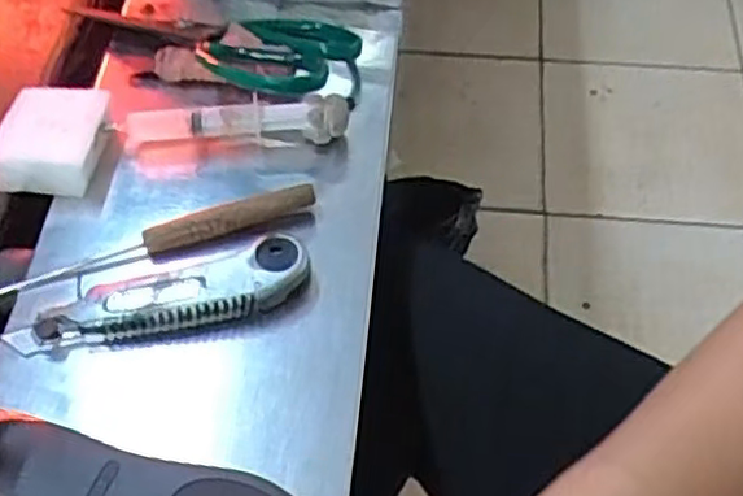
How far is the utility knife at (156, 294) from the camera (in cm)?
46.3
